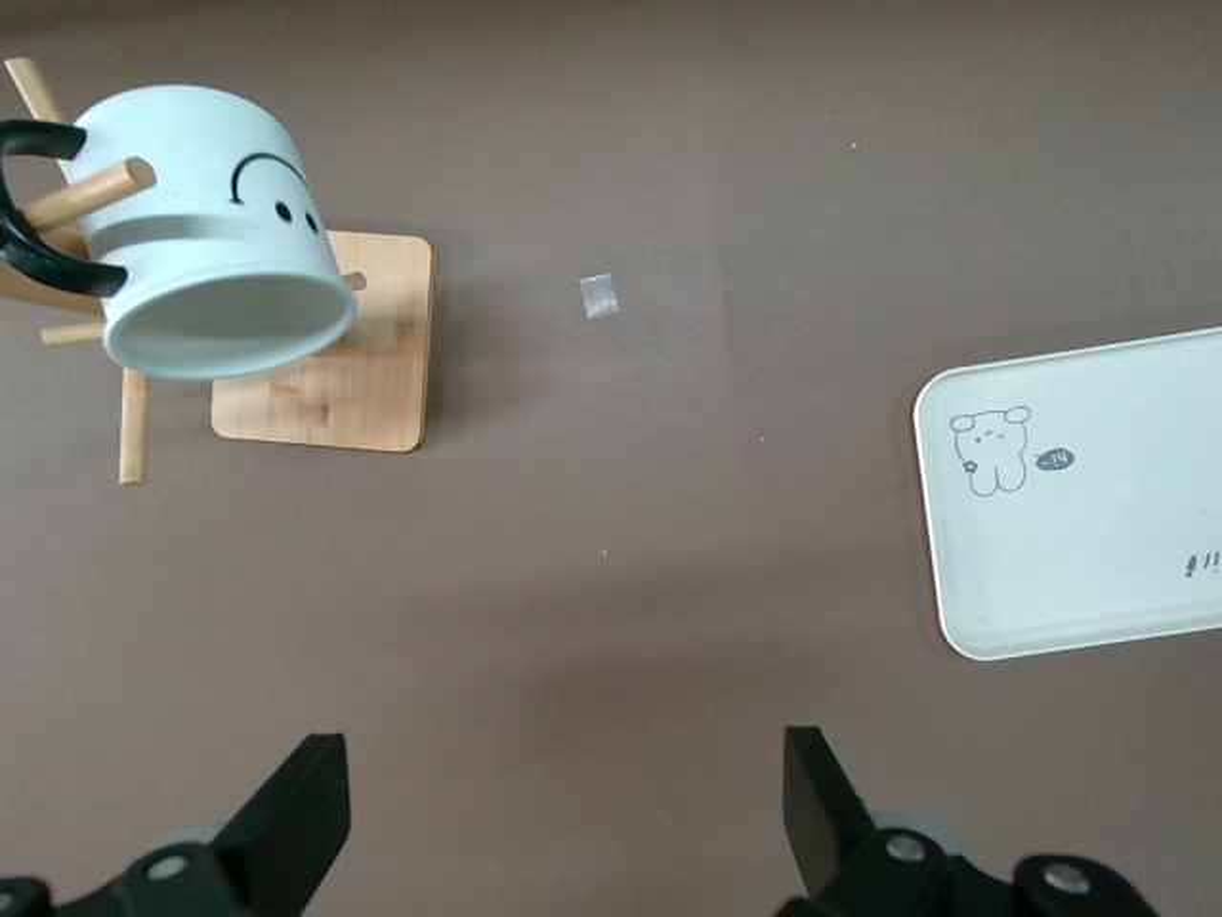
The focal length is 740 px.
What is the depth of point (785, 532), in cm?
55.8
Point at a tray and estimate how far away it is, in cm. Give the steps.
Pixel: (1072, 467)
Edge pixels: (1063, 353), (1104, 642)
Apparent size = sqrt((1104 - 1063)^2 + (642 - 353)^2) = 292 px
Real size: about 22.0 cm
Distance = focal length * real size / apparent size = 740 * 22.0 / 292 = 55.8 cm
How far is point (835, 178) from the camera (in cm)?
54.2
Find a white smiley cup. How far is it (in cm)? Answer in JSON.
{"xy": [214, 276], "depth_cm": 25.7}
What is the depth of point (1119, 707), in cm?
55.7
